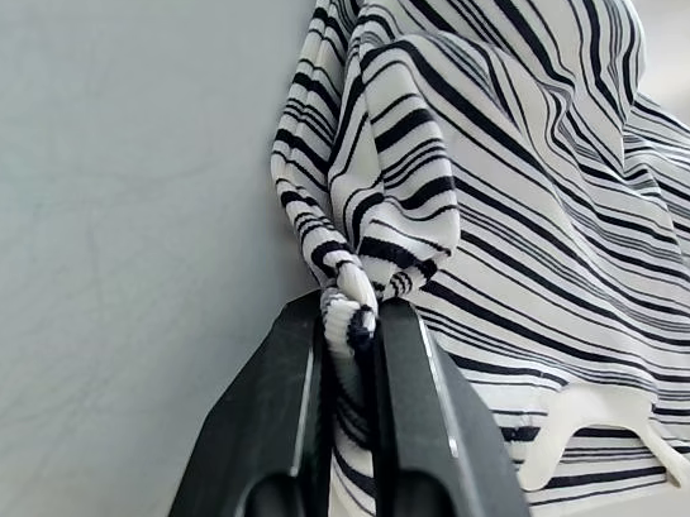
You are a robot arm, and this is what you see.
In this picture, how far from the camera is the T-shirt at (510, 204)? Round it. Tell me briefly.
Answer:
Roughly 14 cm from the viewpoint.
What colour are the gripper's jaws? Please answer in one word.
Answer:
Black
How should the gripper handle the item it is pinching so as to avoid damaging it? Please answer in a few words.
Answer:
Hold firmly, lift slowly, avoid snagging
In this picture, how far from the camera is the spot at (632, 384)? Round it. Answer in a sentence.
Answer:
Its depth is about 15 cm.
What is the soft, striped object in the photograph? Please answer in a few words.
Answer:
A striped fabric garment
